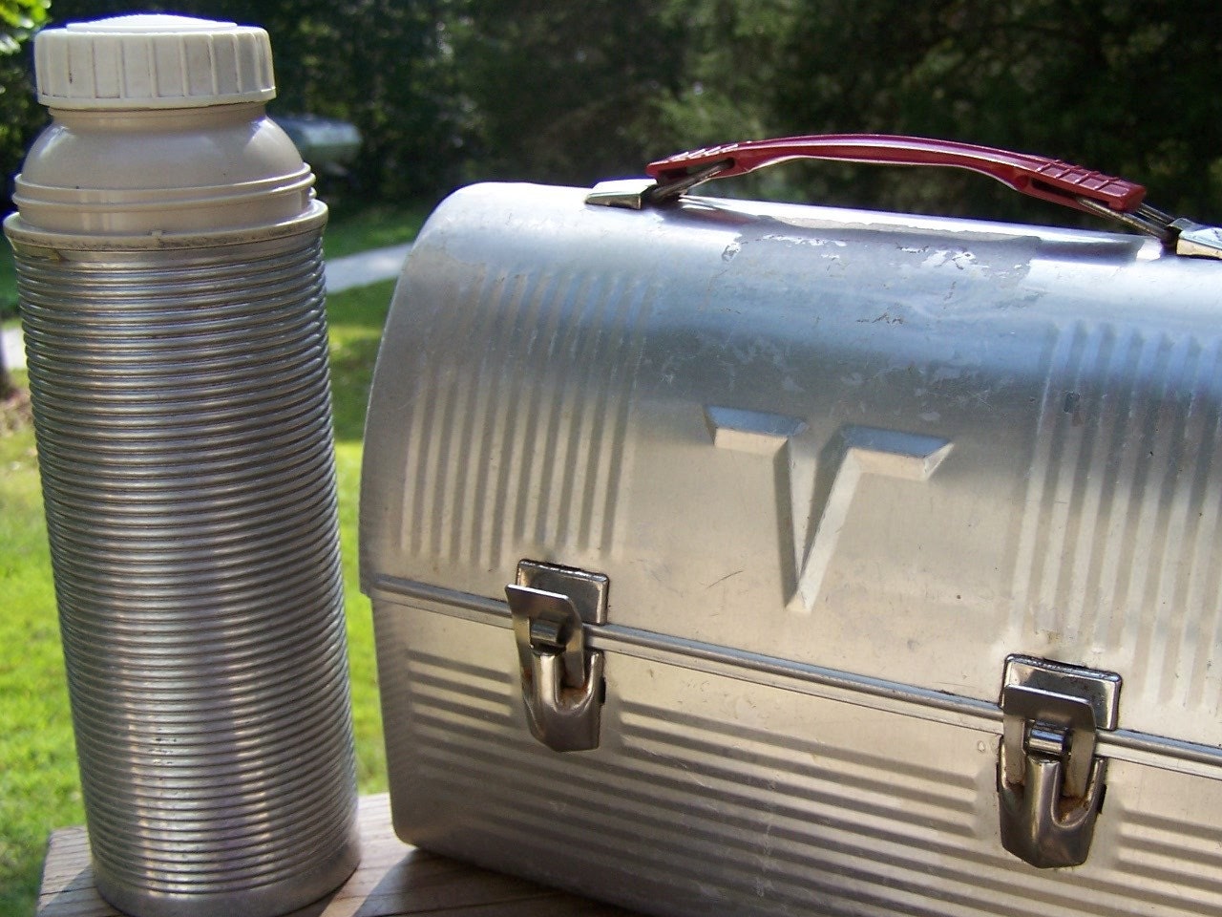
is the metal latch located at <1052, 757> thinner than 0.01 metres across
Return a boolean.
False

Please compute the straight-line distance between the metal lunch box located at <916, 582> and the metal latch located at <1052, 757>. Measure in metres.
Going straight from the metal lunch box located at <916, 582> to the metal latch located at <1052, 757> covers 0.051 metres.

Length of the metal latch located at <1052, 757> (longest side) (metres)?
Along its longest axis, the metal latch located at <1052, 757> measures 0.046 metres.

